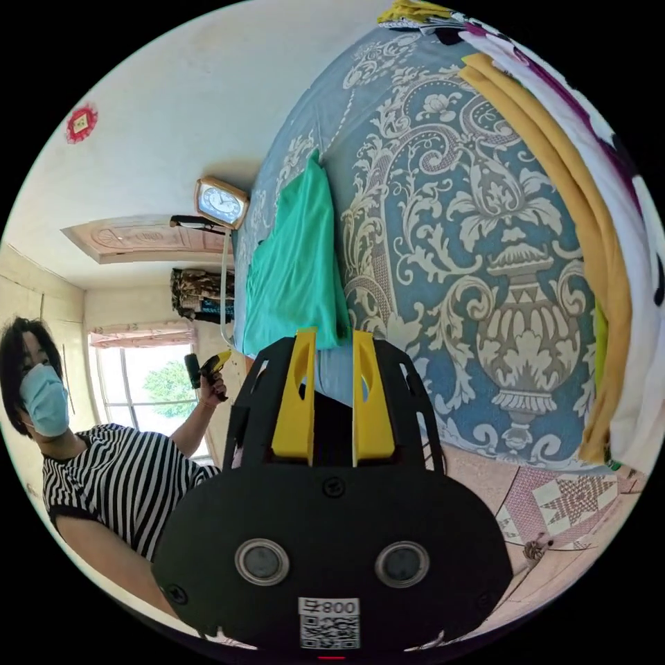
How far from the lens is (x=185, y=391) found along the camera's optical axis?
8.663ft

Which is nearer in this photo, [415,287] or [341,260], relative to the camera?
[415,287]

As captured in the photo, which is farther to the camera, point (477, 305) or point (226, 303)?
point (226, 303)

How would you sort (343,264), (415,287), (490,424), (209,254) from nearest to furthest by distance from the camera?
(490,424) → (415,287) → (343,264) → (209,254)

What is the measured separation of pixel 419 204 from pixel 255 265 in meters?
0.546

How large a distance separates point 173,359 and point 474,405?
3.622 m

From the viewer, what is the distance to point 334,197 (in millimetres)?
241

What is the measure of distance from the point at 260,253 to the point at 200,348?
287.9cm

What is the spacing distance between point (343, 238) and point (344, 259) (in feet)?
0.096

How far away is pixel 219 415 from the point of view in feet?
9.340

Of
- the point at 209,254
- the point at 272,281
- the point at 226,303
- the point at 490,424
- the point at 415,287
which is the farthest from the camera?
the point at 226,303

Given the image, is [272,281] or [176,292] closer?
[272,281]

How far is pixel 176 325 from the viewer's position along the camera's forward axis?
2343 millimetres

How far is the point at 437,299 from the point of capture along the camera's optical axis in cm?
13.0

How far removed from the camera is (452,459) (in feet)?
0.407

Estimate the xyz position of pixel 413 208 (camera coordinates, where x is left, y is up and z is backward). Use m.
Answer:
(-0.069, 0.113, -0.140)

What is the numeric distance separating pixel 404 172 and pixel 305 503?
24.0 centimetres

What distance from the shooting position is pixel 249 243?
0.803 metres

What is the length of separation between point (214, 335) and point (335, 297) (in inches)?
124.67

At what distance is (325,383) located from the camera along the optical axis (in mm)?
264

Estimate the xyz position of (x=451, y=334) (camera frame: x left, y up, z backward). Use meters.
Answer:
(-0.082, 0.002, -0.121)

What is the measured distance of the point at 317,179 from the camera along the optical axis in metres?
0.247

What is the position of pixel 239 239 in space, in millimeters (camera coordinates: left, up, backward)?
(604, 616, -1046)
